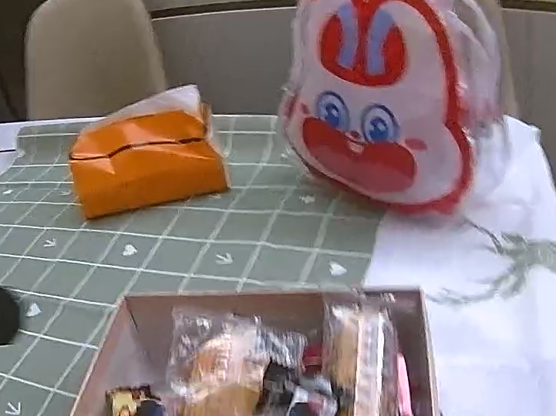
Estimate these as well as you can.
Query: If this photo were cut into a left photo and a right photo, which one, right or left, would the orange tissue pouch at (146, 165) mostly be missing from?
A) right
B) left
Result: A
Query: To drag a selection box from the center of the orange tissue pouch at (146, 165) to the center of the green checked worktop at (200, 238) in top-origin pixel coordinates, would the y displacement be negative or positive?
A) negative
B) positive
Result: B
